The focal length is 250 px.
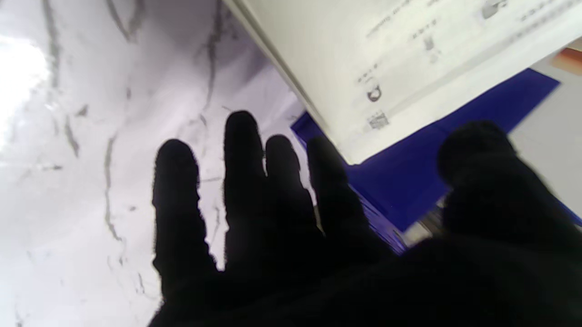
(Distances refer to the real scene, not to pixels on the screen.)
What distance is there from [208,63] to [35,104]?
0.07 meters

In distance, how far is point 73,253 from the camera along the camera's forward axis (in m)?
0.15

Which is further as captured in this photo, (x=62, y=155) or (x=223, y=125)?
(x=223, y=125)

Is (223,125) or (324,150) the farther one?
(223,125)

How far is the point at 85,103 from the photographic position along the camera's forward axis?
105 mm

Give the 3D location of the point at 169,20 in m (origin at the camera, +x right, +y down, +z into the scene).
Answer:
(-0.049, -0.063, 0.107)

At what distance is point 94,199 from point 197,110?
0.247 feet

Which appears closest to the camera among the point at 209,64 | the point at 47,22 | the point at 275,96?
the point at 47,22

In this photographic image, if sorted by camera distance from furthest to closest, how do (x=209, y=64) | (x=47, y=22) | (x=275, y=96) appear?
(x=275, y=96)
(x=209, y=64)
(x=47, y=22)

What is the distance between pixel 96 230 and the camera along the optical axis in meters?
0.15

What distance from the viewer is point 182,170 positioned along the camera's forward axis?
0.10m

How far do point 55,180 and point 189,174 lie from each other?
0.236 ft

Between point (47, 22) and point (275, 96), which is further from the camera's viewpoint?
point (275, 96)

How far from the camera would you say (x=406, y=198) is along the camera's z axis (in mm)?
195

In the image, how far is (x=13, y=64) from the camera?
0.271 feet

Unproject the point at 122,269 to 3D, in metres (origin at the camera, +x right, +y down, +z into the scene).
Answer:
(-0.125, 0.082, 0.191)

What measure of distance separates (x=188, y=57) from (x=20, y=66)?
2.44 inches

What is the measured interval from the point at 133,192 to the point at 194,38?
0.324ft

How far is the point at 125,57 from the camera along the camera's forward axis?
0.10 m

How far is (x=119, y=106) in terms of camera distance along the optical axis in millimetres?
115

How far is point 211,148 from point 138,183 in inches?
1.97

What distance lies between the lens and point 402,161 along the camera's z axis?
0.21 metres

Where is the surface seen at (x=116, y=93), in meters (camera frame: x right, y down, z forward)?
(-0.075, -0.032, 0.111)
